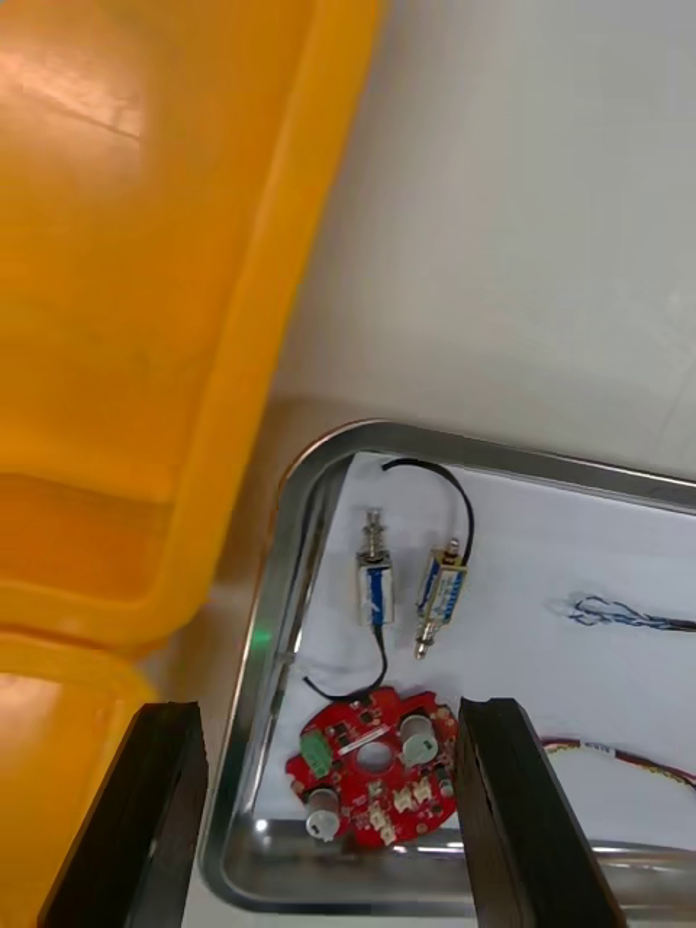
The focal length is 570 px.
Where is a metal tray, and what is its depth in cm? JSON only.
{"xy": [238, 856], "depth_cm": 28.0}
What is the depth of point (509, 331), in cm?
23.7
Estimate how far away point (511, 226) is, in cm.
22.4
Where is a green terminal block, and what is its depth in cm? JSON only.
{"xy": [315, 748], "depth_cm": 28.0}
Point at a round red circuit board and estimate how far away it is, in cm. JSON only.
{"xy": [395, 801], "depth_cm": 28.6}
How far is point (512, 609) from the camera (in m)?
0.279
